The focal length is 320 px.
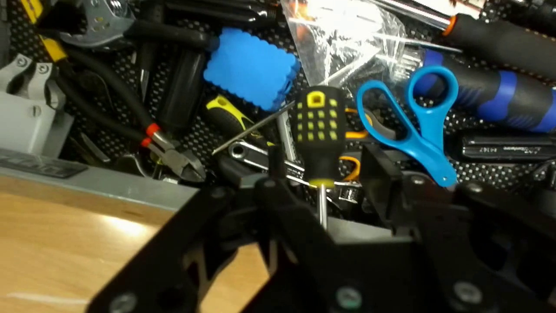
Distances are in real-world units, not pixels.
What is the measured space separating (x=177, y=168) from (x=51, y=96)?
125 millimetres

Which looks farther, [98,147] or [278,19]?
[98,147]

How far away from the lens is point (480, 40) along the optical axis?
240mm

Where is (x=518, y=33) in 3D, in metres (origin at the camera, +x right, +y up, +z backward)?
(0.174, 0.088, -0.233)

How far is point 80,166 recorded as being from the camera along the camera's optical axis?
0.24m

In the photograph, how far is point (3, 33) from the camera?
274 millimetres

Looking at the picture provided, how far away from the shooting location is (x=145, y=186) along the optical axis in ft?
0.76

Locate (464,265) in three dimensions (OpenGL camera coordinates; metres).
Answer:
(0.045, -0.028, -0.078)

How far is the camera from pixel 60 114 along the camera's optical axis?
27.8 centimetres

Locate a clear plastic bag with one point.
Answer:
(343, 44)

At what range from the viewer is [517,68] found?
0.794 feet

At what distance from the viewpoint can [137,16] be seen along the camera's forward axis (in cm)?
24.0

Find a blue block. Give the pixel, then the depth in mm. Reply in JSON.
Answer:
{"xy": [252, 67], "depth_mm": 245}

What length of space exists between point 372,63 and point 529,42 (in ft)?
0.36

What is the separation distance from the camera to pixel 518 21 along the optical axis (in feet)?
0.80

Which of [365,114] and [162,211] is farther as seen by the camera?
[365,114]

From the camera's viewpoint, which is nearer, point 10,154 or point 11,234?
point 11,234

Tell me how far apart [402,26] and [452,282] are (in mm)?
225

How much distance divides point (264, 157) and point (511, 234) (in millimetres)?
189
